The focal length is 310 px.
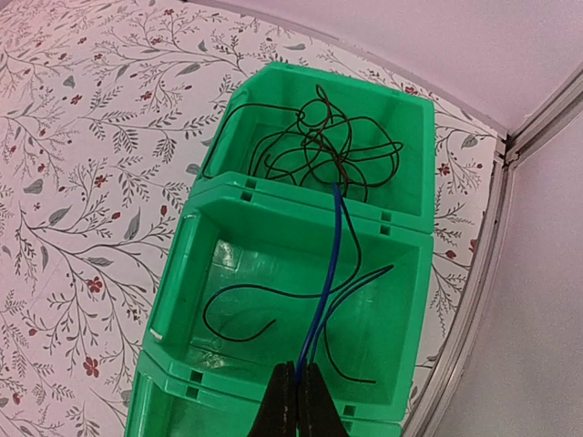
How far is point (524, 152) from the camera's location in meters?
0.336

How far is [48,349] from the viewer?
212 mm

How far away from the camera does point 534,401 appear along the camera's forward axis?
0.504ft

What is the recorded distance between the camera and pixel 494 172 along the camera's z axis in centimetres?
32.7

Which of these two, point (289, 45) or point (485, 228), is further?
point (289, 45)

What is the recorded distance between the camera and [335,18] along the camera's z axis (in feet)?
1.172

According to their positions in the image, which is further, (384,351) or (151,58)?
(151,58)

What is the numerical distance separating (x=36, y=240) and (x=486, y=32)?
540 mm

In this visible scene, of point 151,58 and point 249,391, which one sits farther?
point 151,58

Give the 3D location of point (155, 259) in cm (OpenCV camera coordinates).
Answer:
(-12.0, 3.8, 25.1)

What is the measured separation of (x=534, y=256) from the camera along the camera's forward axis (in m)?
0.248

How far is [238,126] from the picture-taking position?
25.6 cm

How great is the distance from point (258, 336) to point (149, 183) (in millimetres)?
173

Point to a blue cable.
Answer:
[331, 273]

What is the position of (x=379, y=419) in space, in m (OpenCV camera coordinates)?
(0.050, 0.116, 0.148)

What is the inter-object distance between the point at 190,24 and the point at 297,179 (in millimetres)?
291

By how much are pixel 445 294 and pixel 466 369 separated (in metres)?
0.099

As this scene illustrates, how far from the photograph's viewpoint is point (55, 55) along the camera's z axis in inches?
13.49
